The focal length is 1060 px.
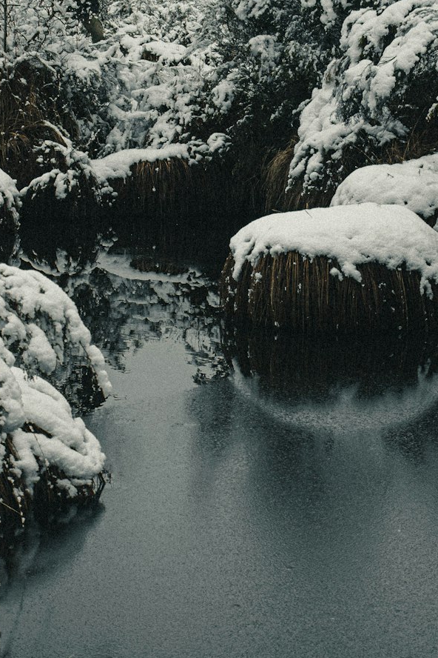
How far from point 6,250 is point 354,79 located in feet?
14.4

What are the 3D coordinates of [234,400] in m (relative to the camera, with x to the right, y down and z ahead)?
(0.10, 0.49, 7.19)

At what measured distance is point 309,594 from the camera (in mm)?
4522

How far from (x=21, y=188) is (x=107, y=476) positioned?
909 centimetres

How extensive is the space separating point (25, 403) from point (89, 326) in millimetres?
3852

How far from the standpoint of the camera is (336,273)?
27.9ft

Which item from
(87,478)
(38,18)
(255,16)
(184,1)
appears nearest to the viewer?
(87,478)

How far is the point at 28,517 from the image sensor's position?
17.2ft

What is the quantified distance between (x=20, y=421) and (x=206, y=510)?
1086mm

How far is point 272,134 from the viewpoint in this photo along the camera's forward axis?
14642 millimetres

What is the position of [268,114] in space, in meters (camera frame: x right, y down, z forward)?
(0.68, -2.88, 14.62)

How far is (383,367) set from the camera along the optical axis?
311 inches

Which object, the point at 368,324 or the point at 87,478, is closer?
the point at 87,478

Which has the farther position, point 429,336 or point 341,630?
point 429,336

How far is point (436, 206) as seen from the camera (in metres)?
9.48

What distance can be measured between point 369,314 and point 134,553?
13.8 ft

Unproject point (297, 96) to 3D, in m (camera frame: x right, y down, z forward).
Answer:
(1.03, -3.04, 14.24)

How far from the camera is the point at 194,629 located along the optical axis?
13.8ft

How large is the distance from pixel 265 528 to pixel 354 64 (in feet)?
24.4

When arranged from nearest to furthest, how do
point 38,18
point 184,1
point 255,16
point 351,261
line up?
point 351,261, point 255,16, point 38,18, point 184,1

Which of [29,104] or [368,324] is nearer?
[368,324]

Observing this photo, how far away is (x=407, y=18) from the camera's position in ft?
35.8

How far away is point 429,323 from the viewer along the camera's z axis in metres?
8.72
